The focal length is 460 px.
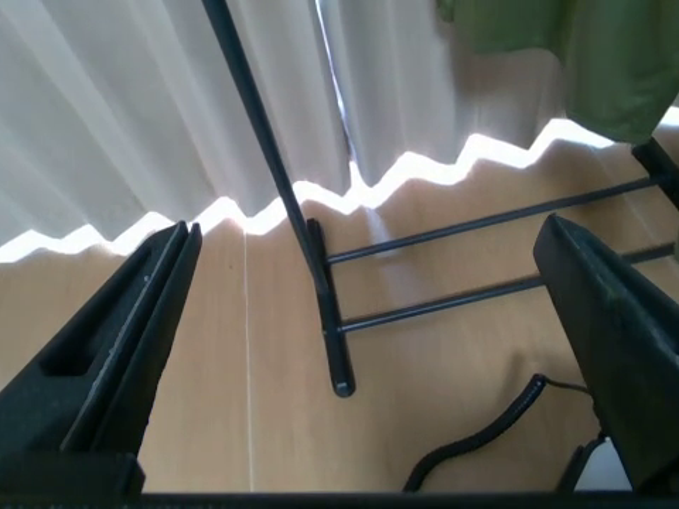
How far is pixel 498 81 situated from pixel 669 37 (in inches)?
18.61

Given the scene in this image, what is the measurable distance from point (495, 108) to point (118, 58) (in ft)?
2.269

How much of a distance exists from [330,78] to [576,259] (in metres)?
0.668

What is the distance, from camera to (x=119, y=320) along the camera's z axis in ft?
0.470

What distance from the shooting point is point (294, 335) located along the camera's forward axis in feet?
2.573

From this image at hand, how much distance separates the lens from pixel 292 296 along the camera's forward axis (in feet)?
2.702

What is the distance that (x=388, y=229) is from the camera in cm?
90.7

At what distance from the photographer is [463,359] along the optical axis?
2.451 feet

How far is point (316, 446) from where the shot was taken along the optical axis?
69.3 cm

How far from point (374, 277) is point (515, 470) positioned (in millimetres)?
376

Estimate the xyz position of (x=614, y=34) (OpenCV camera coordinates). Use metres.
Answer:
(0.272, -0.217, 0.447)

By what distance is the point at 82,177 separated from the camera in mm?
864

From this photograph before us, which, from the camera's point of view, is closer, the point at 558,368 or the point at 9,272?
the point at 558,368

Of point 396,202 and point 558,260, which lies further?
point 396,202

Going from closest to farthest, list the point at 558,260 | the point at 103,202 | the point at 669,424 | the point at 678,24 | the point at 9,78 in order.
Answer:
the point at 669,424
the point at 558,260
the point at 678,24
the point at 9,78
the point at 103,202

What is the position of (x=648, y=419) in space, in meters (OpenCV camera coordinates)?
(0.090, 0.048, 0.131)

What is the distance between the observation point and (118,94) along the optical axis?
29.20 inches

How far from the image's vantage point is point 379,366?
759mm

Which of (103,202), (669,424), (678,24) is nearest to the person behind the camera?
(669,424)

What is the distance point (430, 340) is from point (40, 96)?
2.496 feet

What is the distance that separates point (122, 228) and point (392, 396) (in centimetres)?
67.6

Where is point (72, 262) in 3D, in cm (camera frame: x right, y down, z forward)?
(-55.4, 1.7, 93.2)
